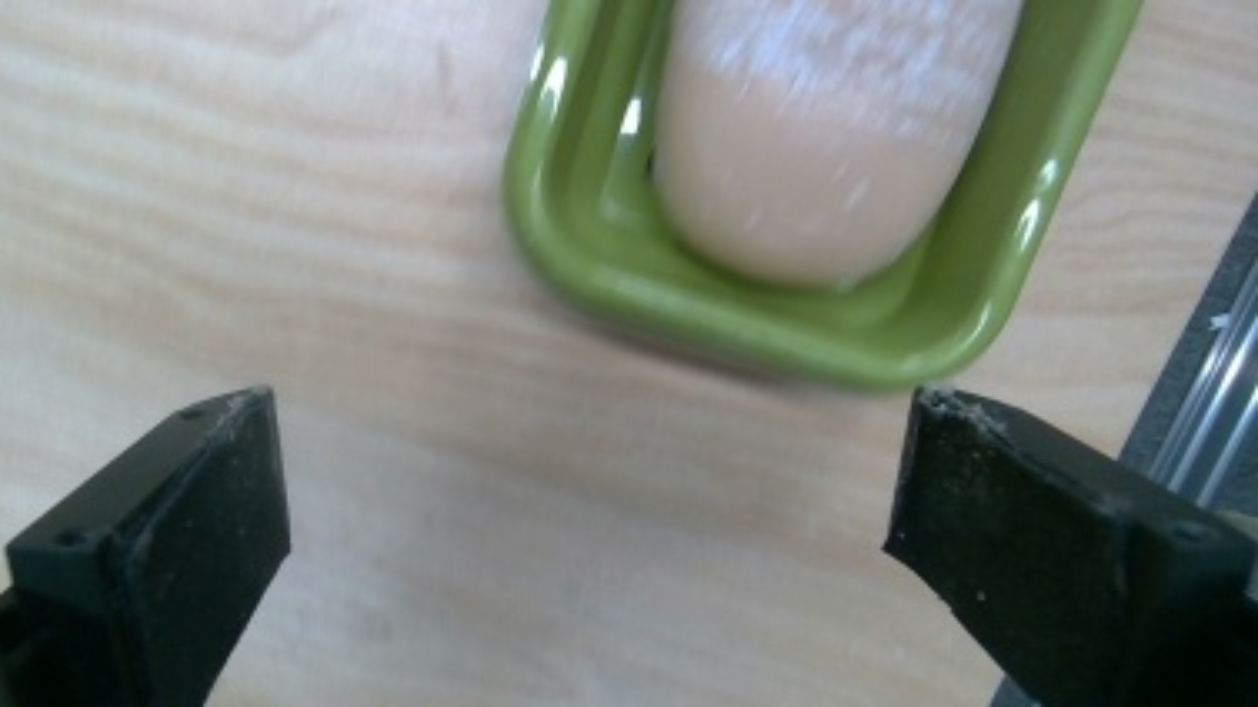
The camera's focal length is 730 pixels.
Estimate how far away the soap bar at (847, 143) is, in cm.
12.4
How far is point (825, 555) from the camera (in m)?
0.170
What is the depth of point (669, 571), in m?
0.172
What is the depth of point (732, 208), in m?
0.125
